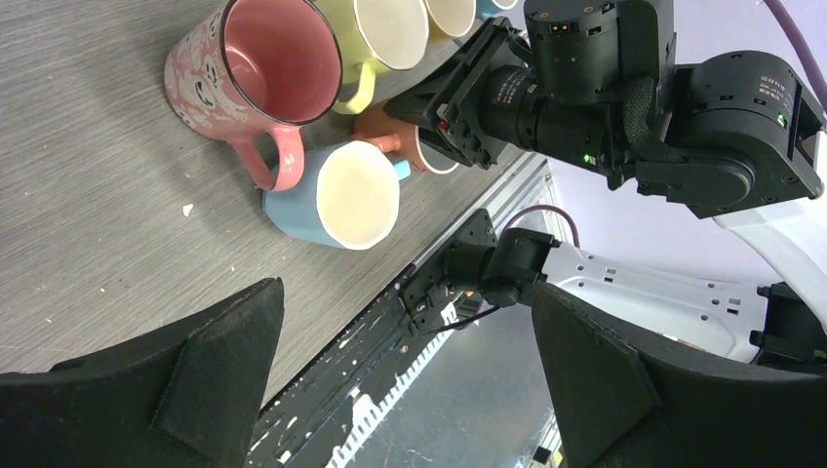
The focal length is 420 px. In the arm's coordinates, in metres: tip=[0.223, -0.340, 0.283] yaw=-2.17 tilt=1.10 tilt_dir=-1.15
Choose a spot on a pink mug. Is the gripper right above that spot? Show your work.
Pink mug: at (254, 65)
Spot straight below the gripper: (169, 256)
Offset right in the image ≈ 0.058 m
Offset up in the image ≈ 0.160 m
Image right, in the arm's axes = (cos(yaw), sin(yaw)) = (cos(-2.17), sin(-2.17)) = (-0.564, -0.826)
Image up, in the arm's axes = (-sin(yaw), cos(yaw)) = (0.826, -0.564)
Move = offset right × image right + offset up × image up = 0.058 × (-0.564, -0.826) + 0.160 × (0.826, -0.564) = (0.099, -0.138) m
New position = tip + move = (0.223, -0.340) + (0.099, -0.138) = (0.322, -0.478) m
Length of the move = √(0.099² + (-0.138)²) = 0.170 m
Lined up (within 0.02 m)? 0.170 ≥ 0.02, so no
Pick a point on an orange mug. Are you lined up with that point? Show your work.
Orange mug: at (383, 131)
Spot straight below the gripper: (169, 256)
Offset right in the image ≈ 0.156 m
Offset up in the image ≈ 0.112 m
Image right, in the arm's axes = (cos(yaw), sin(yaw)) = (cos(-2.17), sin(-2.17)) = (-0.564, -0.826)
Image up, in the arm's axes = (-sin(yaw), cos(yaw)) = (0.826, -0.564)
Move = offset right × image right + offset up × image up = 0.156 × (-0.564, -0.826) + 0.112 × (0.826, -0.564) = (0.005, -0.192) m
New position = tip + move = (0.223, -0.340) + (0.005, -0.192) = (0.228, -0.532) m
Length of the move = √(0.005² + (-0.192)²) = 0.192 m
Lined up (within 0.02 m)? 0.192 ≥ 0.02, so no
